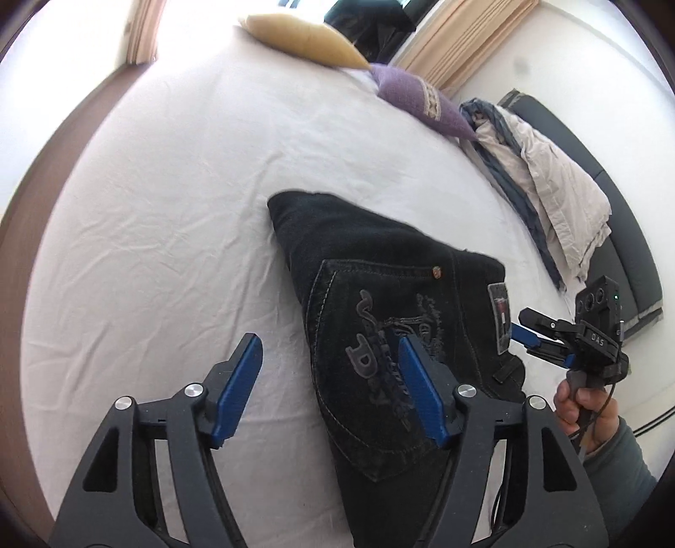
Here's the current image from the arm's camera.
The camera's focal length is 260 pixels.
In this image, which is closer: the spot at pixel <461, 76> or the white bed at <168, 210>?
The white bed at <168, 210>.
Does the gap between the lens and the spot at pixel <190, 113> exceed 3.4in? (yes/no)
Yes.
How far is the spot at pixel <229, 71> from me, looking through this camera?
About 25.5cm.
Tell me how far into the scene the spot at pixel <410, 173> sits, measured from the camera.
About 35.6cm.
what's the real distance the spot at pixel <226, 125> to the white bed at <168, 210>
About 11.6cm.
